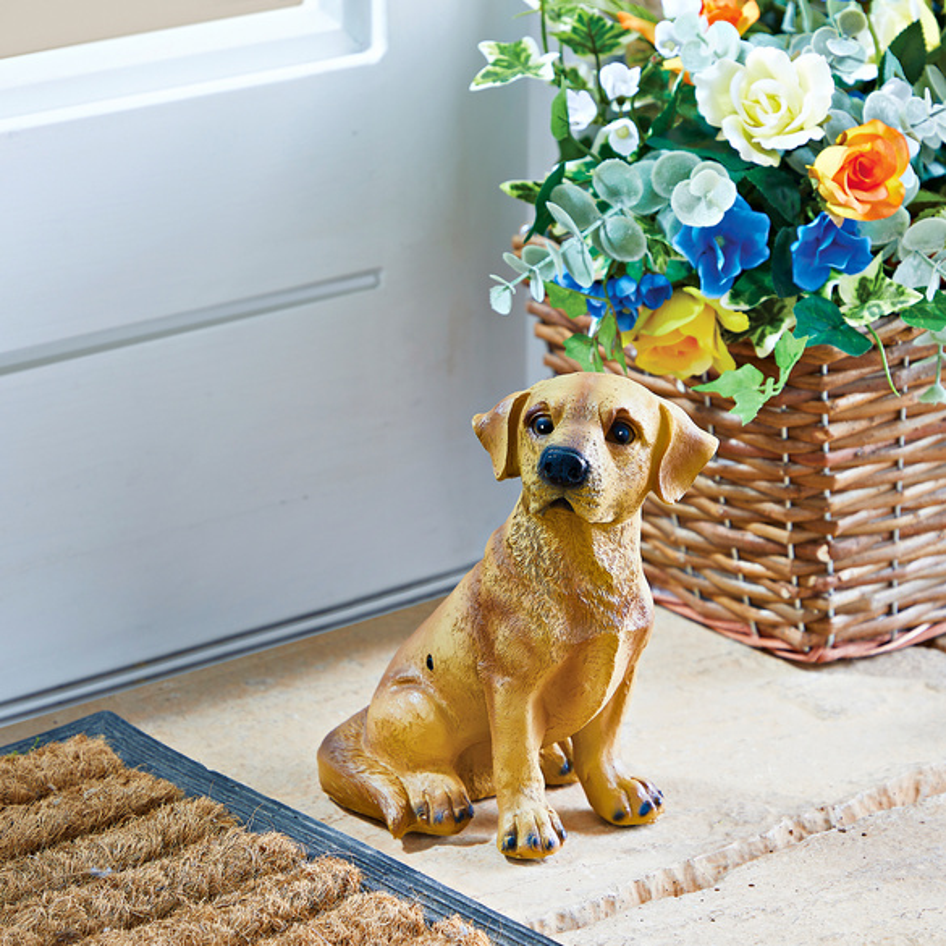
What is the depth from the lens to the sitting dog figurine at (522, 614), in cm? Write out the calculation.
Opposite edges: (583, 372), (510, 858)
True size across the view ≈ 26.9 cm
Size in the image = √((583 - 510)² + (858 - 372)²) = 491 px
Focal length ≈ 3230 px
Depth = focal length × true size / size in the image = 3230 × 26.9 / 491 = 177.0 cm
